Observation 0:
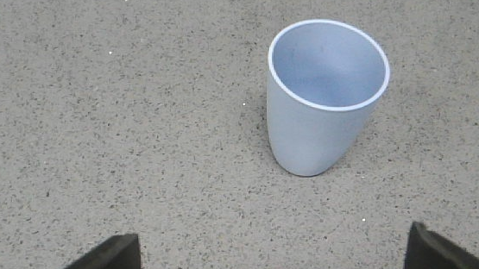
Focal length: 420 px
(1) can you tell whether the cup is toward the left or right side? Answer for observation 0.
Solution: right
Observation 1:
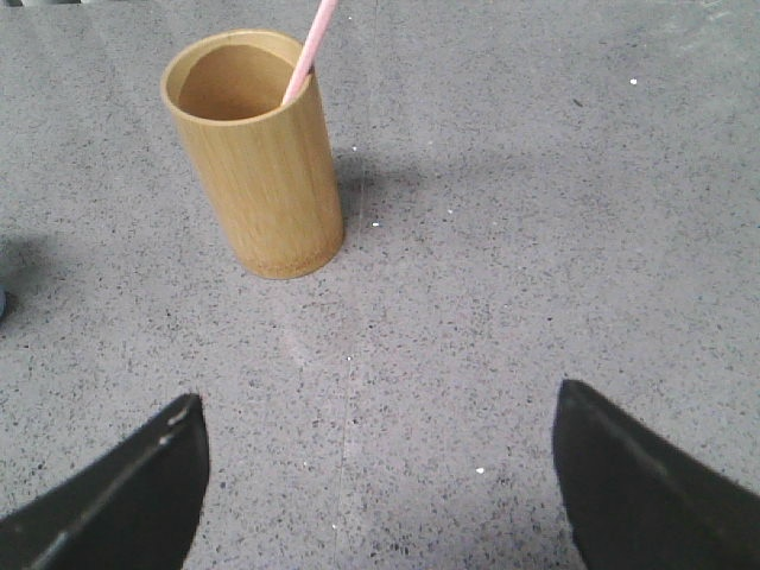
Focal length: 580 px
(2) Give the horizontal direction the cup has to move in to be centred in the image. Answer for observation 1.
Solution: right
